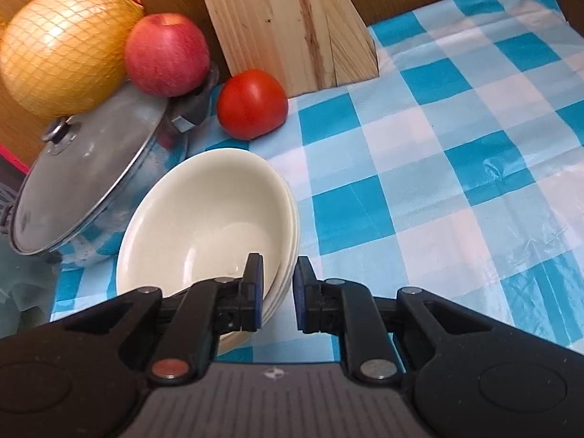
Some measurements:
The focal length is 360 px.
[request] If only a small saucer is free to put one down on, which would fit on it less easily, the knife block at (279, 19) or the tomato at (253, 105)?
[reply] the knife block
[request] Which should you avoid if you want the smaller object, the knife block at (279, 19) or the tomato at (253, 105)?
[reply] the knife block
